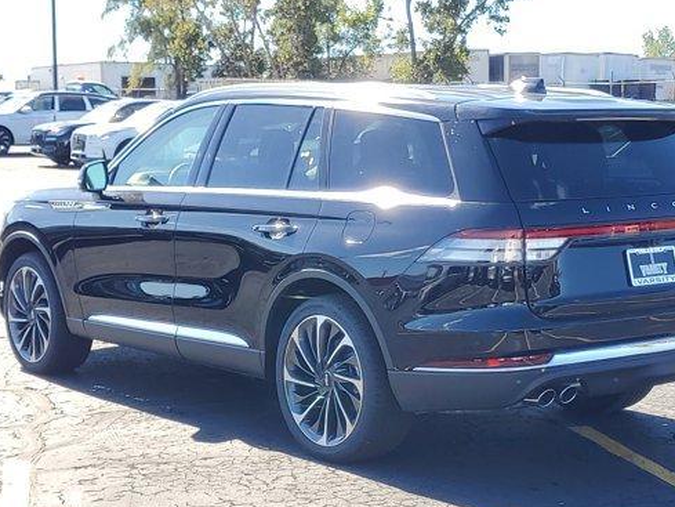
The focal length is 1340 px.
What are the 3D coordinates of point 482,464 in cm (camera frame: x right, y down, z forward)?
(72, 105, 666)

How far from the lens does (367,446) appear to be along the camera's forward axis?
21.3 ft

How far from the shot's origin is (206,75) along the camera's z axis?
2169 inches

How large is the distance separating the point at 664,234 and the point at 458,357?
1189 mm

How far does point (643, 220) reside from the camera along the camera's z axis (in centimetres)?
620

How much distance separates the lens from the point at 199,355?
7440 millimetres

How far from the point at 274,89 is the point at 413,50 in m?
32.4

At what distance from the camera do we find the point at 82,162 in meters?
31.2

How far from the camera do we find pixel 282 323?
6.99 metres

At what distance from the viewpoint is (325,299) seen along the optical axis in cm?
661

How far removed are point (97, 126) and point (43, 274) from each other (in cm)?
2265

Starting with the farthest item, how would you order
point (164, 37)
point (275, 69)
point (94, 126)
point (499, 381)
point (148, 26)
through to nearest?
point (148, 26), point (164, 37), point (275, 69), point (94, 126), point (499, 381)

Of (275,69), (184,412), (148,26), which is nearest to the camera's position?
(184,412)

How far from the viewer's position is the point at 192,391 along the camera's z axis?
27.5 feet

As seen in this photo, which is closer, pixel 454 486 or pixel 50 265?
pixel 454 486

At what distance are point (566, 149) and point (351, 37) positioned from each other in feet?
126

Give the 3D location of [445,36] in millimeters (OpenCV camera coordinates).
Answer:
(3121, -6282, 38888)

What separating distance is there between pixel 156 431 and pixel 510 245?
8.16 ft

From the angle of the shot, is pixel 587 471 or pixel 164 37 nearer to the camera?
pixel 587 471

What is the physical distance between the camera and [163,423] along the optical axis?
24.8 feet

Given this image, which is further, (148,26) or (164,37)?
(148,26)

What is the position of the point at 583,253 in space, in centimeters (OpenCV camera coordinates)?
(111, 0, 604)

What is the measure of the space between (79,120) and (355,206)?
28.5 meters
